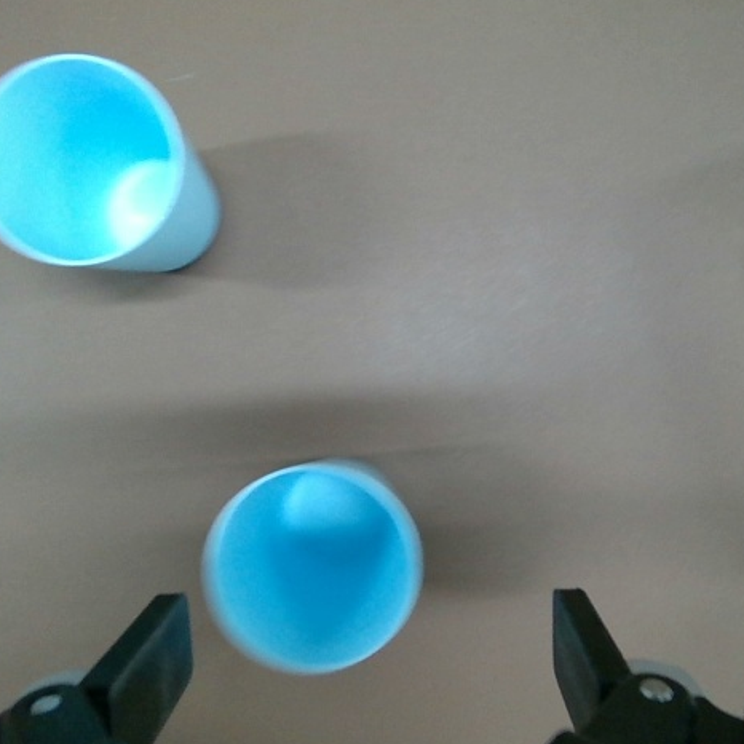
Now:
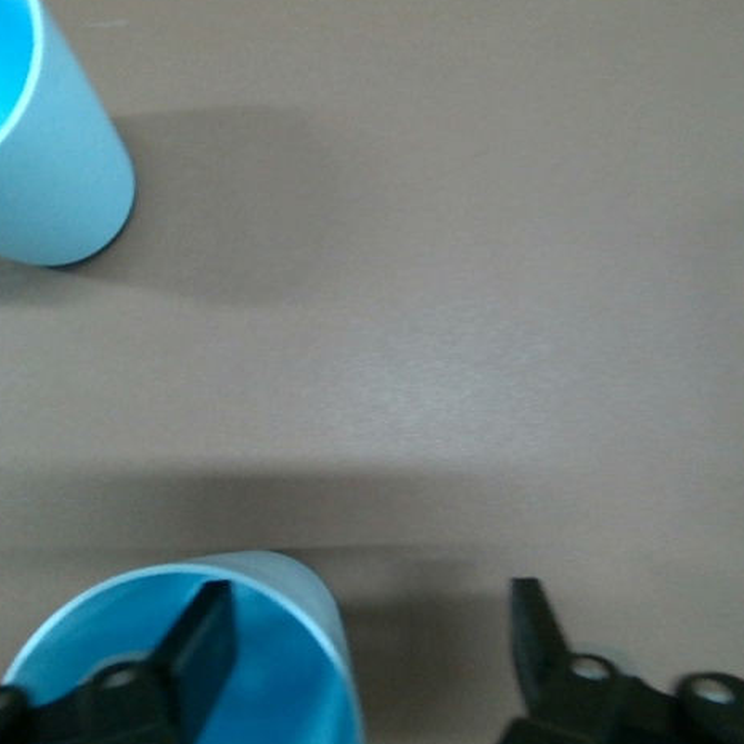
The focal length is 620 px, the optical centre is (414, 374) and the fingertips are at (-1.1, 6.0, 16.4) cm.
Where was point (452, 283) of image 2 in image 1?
[454, 259]
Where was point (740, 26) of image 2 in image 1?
[669, 31]
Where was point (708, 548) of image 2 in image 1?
[646, 439]
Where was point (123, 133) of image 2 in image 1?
[205, 164]
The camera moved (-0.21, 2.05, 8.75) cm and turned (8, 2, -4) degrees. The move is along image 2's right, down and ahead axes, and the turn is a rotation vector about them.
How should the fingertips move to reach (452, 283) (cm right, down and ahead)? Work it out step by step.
Same point in image 1: (454, 259)
Lens distortion: small
Without the rotation = (454, 259) rotated by (-8, -2, 4) degrees = (437, 349)
Shift in y = 349 - 283 = 66 px
Pixels from centre = 349 - 374 = -25 px
Depth = (focal length · move down - pixels from centre · move ahead) / shift = (620 · 2.05 - (-25) · 8.75) / 66 = (1271 - (-218.75)) / 66 = 1489.75 / 66 = 22.6 cm
Right of the camera = (x - centre x) · depth / focal length = (452 - 414) · 22.6 / 620 = 1.4 cm
Down from the camera = (y - centre y) · depth / focal length = (283 - 374) · 22.6 / 620 = -3.3 cm
From the fingertips = (right, down, depth) - fingertips = (1.4, -3.3, 22.6) - (-1.1, 6.0, 16.4) = (2.5, -9.3, 6.2) cm
Between the fingers? no
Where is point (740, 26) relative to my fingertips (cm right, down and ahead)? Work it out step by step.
Same point in image 1: (669, 31)
Lens distortion: small
Without the rotation = (669, 31) rotated by (-8, -2, 4) degrees = (648, 156)
Shift in y = 156 - 26 = 130 px
Pixels from centre = 156 - 374 = -218 px
Depth = (focal length · move down - pixels from centre · move ahead) / shift = (620 · 2.05 - (-218) · 8.75) / 130 = (1271 - (-1907.5)) / 130 = 3178.5 / 130 = 24.4 cm
Right of the camera ≈ 12.9 cm
Down from the camera ≈ -13.9 cm
From the fingertips = (right, down, depth) - fingertips = (12.9, -13.9, 24.4) - (-1.1, 6.0, 16.4) = (14.0, -19.9, 8.0) cm
Between the fingers? no
